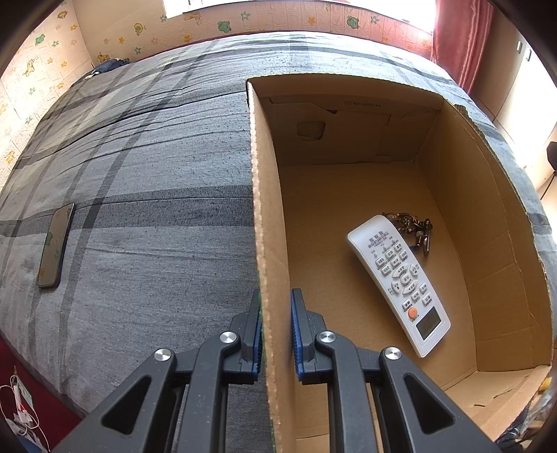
From where the picture was taken, pixel (171, 339) is about 16.1 cm away.
The z-distance from the camera to pixel (245, 351) is 7.3 cm.
Along the camera's viewing axis, pixel (141, 322) is 16.7 cm out.
Of pixel (392, 128) and pixel (301, 67), nearest the camera position is pixel (392, 128).
Going straight from pixel (141, 322) to pixel (245, 351) covers 15.4 cm.
Straight-line distance, pixel (300, 394) to pixel (412, 293): 12.6 cm.
